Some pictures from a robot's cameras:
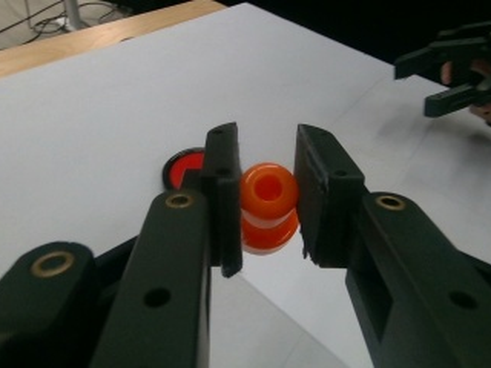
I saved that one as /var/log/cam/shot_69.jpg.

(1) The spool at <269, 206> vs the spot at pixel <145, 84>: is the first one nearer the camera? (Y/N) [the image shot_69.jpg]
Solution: Y.
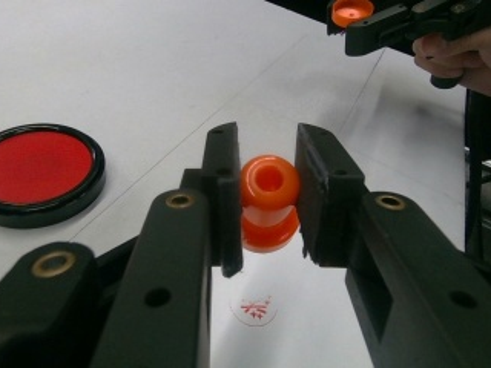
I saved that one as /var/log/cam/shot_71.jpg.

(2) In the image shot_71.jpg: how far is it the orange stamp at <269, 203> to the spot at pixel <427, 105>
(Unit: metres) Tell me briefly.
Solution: ~0.325 metres
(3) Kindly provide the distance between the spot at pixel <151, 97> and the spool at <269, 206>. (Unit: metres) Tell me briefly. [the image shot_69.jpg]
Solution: About 0.304 metres, straight-line.
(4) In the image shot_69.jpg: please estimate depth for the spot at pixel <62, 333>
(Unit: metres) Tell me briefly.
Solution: About 0.050 metres from the camera.
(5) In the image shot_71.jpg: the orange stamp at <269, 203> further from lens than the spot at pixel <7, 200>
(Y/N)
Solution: N.
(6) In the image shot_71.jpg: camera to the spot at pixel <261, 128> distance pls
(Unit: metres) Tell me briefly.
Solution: Somewhere near 0.264 metres.
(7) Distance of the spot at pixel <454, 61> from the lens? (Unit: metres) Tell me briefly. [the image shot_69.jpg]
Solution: About 0.358 metres.
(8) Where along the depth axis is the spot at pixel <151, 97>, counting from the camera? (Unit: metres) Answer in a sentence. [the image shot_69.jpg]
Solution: It's 0.367 metres away.
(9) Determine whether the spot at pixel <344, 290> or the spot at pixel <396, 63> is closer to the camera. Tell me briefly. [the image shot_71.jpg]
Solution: The spot at pixel <344, 290>, it seems.
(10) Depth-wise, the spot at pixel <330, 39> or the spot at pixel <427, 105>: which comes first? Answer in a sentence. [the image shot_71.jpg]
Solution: The spot at pixel <427, 105> sits closer.
